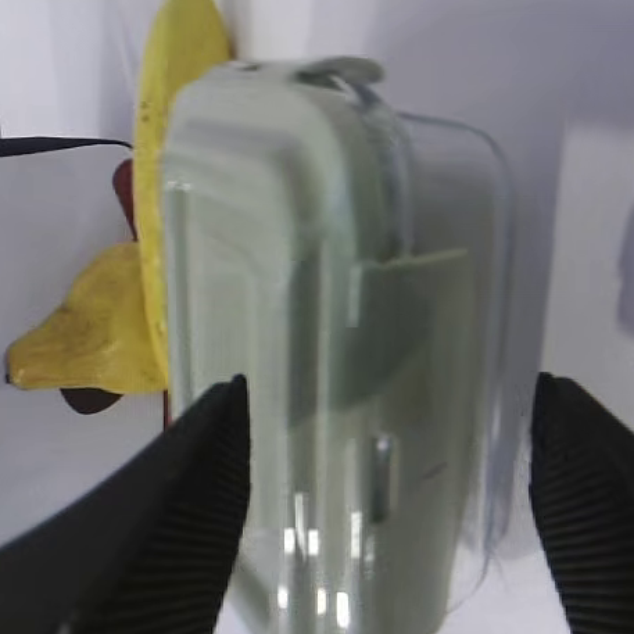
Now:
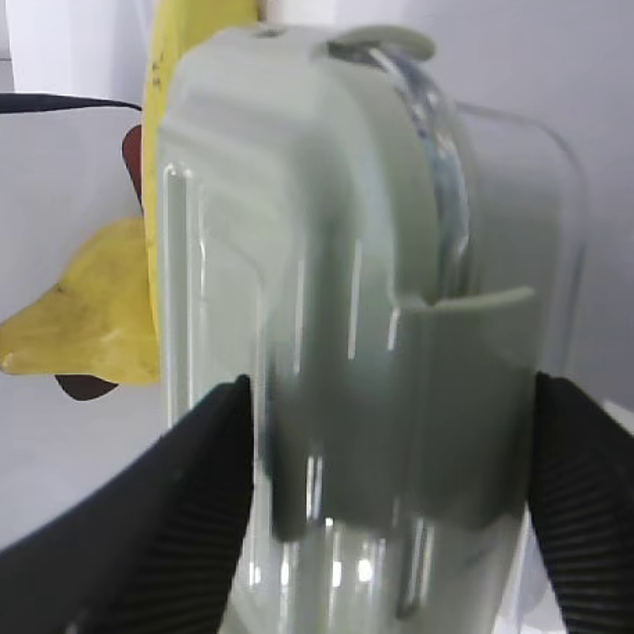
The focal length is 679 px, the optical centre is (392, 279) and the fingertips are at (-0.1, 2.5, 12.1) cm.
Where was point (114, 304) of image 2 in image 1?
[114, 319]
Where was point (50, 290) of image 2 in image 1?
[55, 311]
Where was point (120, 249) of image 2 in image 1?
[116, 269]
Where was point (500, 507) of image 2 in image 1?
[449, 419]
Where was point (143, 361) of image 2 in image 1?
[143, 370]
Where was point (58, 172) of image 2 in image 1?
[56, 206]
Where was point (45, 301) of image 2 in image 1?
[51, 321]
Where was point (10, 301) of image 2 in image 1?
[18, 326]
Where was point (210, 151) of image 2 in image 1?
[205, 167]
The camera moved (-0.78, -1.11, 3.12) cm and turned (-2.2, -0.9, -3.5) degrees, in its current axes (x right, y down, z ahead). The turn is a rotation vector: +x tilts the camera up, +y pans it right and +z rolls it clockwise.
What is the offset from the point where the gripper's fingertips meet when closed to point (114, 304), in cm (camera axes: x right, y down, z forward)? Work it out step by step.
Same point in image 1: (114, 319)
Lens distortion: small
With the camera's turn undone = (114, 319) rotated by (2.2, 0.9, 3.5) degrees = (126, 276)
Disparity in y = 276 - 304 = -28 px
Pixels from centre = 276 - 279 = -3 px
Depth = (focal length * move down - pixels from centre * move ahead) / disparity = (679 * (-1.11) - (-3) * 3.12) / (-28) = (-753.69 - (-9.36)) / (-28) = -744.33 / (-28) = 26.6 cm
Right of the camera = (x - centre x) * depth / focal length = (114 - 392) * 26.6 / 679 = -10.9 cm
Down from the camera = (y - centre y) * depth / focal length = (304 - 279) * 26.6 / 679 = 1.0 cm
From the fingertips = (right, down, depth) - fingertips = (-10.9, 1.0, 26.6) - (-0.1, 2.5, 12.1) = (-10.8, -1.5, 14.5) cm
Would closing now pinch that exact spot? no
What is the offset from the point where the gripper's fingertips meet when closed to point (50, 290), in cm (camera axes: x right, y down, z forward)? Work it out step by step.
Same point in image 1: (55, 311)
Lens distortion: small
With the camera's turn undone = (55, 311) rotated by (2.2, 0.9, 3.5) degrees = (68, 265)
Disparity in y = 265 - 290 = -25 px
Pixels from centre = 265 - 279 = -14 px
Depth = (focal length * move down - pixels from centre * move ahead) / disparity = (679 * (-1.11) - (-14) * 3.12) / (-25) = (-753.69 - (-43.68)) / (-25) = -710.01 / (-25) = 28.4 cm
Right of the camera = (x - centre x) * depth / focal length = (50 - 392) * 28.4 / 679 = -14.3 cm
Down from the camera = (y - centre y) * depth / focal length = (290 - 279) * 28.4 / 679 = 0.5 cm
From the fingertips = (right, down, depth) - fingertips = (-14.3, 0.5, 28.4) - (-0.1, 2.5, 12.1) = (-14.2, -2.0, 16.3) cm
Would closing now pinch that exact spot? no
